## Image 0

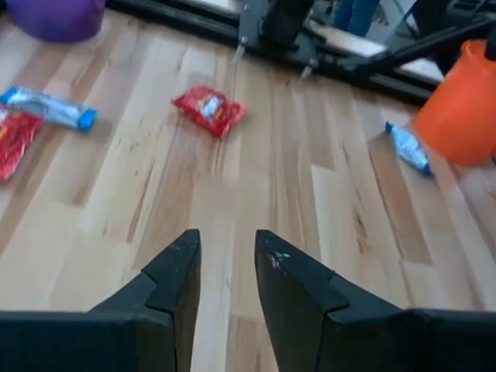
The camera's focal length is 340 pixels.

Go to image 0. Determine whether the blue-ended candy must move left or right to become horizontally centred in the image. left
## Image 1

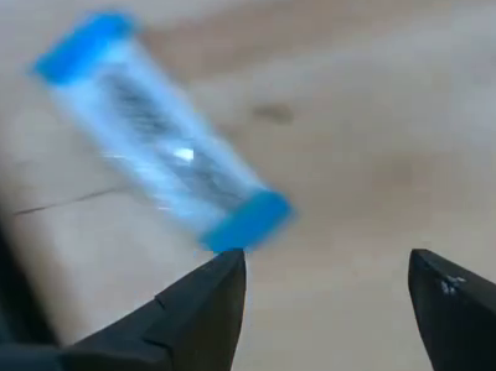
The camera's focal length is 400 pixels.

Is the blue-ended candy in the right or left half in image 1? left
